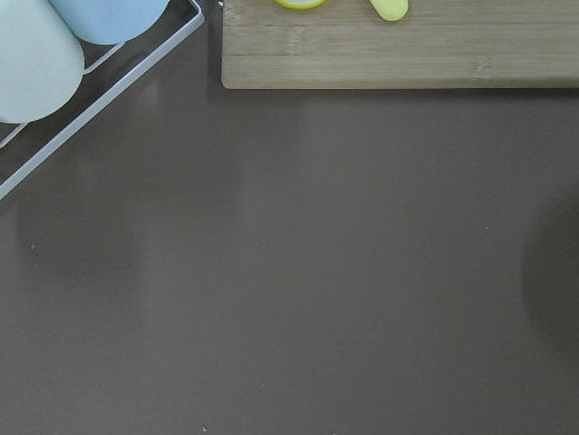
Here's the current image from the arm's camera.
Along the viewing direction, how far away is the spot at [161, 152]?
That's 39.5 cm.
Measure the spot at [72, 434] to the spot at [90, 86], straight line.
Roughly 25.9 cm in a straight line.
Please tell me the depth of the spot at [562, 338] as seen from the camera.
37.9 cm from the camera.
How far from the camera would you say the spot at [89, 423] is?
Approximately 38.0 cm.
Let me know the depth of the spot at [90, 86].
Depth: 39.9 cm.
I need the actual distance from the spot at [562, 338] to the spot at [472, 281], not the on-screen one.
It's about 7.2 cm.
